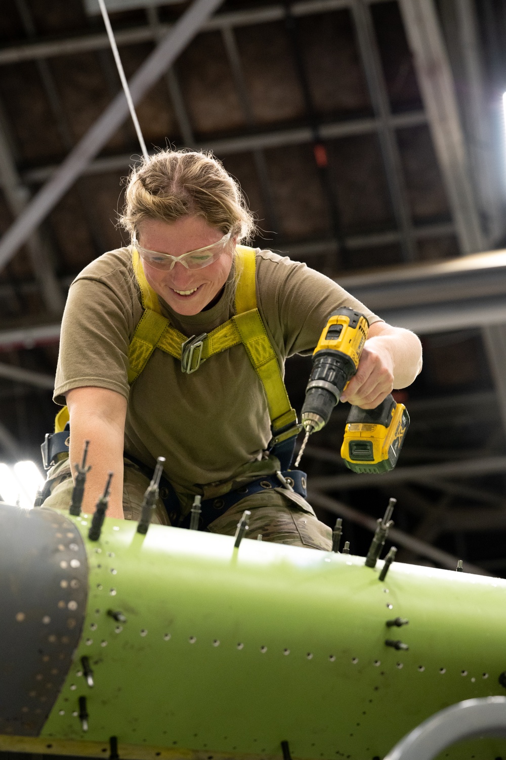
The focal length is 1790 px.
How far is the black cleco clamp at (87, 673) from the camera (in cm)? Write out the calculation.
Endpoints: (83, 655), (91, 687)
Actual size: about 3.7 cm
Size in the image = sqrt((91 - 83)^2 + (687 - 655)^2) = 33 px
Depth = focal length * actual size / size in the image = 1790 * 3.7 / 33 = 200.7 cm
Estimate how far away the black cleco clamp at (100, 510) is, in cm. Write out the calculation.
Endpoints: (110, 471), (92, 540)
Actual size: about 8.4 cm
Size in the image = sqrt((110 - 92)^2 + (540 - 471)^2) = 71 px
Depth = focal length * actual size / size in the image = 1790 * 8.4 / 71 = 211.8 cm
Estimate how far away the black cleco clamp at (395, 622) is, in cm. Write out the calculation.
Endpoints: (386, 622), (408, 622)
Actual size: about 2.7 cm
Size in the image = 408 - 386 = 22 px
Depth = focal length * actual size / size in the image = 1790 * 2.7 / 22 = 219.7 cm
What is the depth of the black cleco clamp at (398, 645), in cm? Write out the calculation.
Endpoints: (385, 644), (408, 646)
Actual size: about 2.8 cm
Size in the image = sqrt((408 - 385)^2 + (646 - 644)^2) = 23 px
Depth = focal length * actual size / size in the image = 1790 * 2.8 / 23 = 217.9 cm
